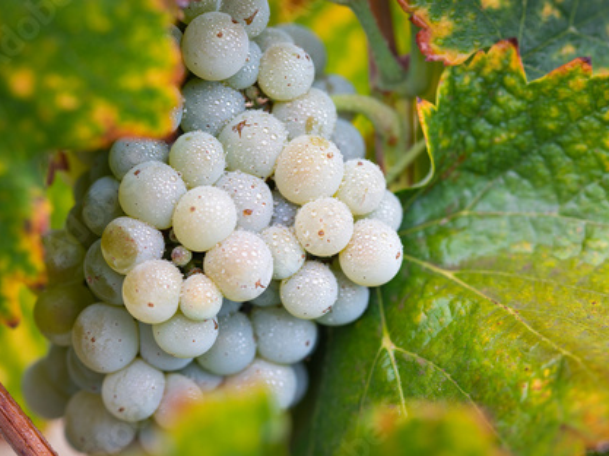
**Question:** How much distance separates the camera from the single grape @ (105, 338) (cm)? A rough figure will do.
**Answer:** 22 cm

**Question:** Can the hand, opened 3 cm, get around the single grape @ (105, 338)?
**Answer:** yes

